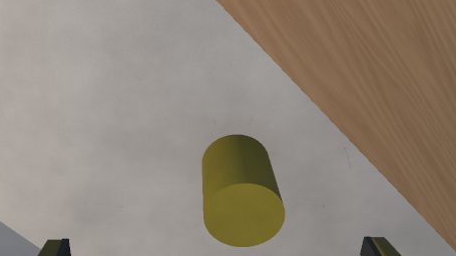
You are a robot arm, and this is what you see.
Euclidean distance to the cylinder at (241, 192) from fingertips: 109 mm
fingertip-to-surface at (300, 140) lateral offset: right by 67 mm
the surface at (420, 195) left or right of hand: right
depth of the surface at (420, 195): 268 mm
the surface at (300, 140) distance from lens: 252 mm
